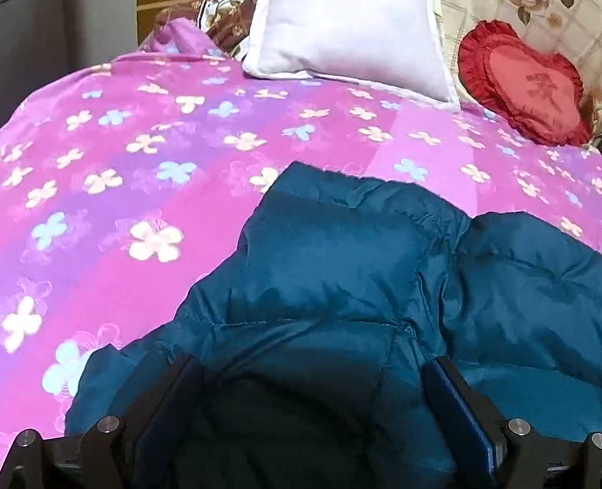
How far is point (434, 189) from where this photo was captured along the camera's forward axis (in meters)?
0.291

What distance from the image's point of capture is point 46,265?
0.592 ft

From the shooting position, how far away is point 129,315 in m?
0.163

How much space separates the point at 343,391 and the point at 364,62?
22.32 inches

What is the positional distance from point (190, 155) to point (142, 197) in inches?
2.77

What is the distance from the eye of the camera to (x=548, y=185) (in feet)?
1.211

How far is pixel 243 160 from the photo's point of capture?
0.285 meters

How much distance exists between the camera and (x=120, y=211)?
0.225 metres

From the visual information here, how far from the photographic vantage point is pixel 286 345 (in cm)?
11.0

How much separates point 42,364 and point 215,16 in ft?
2.588

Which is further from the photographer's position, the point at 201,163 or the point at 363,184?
the point at 201,163

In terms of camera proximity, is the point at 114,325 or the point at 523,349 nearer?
the point at 523,349

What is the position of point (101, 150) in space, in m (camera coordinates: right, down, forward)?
(-0.216, -0.108, 0.292)

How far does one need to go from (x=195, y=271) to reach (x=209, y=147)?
15.9 centimetres

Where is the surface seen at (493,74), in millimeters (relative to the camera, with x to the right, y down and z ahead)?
(480, -453, 633)

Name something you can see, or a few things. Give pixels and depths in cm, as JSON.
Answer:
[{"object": "pink flowered bedspread", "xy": [57, 199], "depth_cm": 23.3}, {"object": "red heart cushion", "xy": [527, 84], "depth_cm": 60.8}, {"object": "teal quilted puffer jacket", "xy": [370, 272], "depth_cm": 12.4}, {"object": "white pillow", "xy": [349, 16], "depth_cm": 49.2}]

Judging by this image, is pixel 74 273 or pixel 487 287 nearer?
pixel 487 287

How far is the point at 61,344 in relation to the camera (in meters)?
0.142
